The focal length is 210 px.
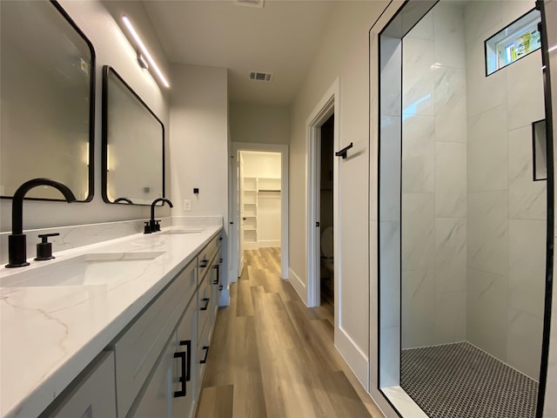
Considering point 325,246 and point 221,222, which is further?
point 325,246

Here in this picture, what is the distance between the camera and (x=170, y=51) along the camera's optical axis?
2170mm

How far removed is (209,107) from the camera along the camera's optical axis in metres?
2.39

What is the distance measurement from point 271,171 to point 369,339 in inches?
197

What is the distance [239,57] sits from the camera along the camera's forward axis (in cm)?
226

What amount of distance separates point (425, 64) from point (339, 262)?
5.34 ft

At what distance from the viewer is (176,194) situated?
2369mm

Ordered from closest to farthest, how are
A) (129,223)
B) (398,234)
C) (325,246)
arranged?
(398,234) → (129,223) → (325,246)

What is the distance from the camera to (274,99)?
309 cm

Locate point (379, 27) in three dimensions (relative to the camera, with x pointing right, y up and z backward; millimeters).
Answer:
(543, 981, -1161)

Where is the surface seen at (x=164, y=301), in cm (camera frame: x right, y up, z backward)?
(-33, -27, -62)

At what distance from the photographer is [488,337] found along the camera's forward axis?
5.14ft

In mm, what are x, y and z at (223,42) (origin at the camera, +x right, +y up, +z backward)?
(-527, 1590, -2049)

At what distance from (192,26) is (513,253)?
9.93ft

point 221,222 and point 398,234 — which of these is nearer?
point 398,234

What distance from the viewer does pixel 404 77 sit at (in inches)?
62.0

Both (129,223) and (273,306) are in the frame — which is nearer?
(129,223)

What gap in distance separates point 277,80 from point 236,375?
296 centimetres

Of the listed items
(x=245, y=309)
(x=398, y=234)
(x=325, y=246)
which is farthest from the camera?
(x=325, y=246)

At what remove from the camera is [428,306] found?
1.64 m

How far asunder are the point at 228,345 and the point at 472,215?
7.06 feet

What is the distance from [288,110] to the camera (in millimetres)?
3301

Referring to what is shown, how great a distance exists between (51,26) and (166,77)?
142cm
